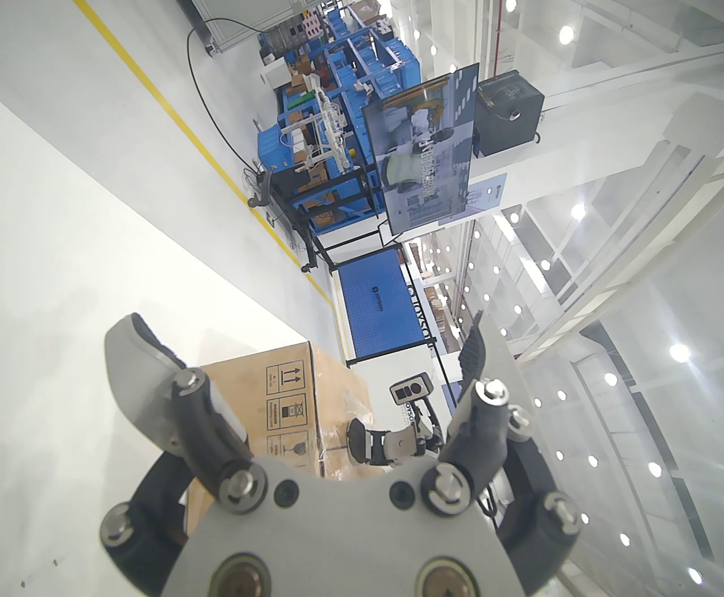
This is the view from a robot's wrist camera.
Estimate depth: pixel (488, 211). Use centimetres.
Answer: 364.4 centimetres
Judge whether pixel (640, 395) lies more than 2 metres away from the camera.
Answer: Yes
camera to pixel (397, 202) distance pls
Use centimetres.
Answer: 262.3 centimetres
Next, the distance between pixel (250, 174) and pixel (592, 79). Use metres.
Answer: 4.459 metres
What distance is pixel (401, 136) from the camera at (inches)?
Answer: 81.0 inches
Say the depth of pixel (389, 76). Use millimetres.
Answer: 3524 millimetres
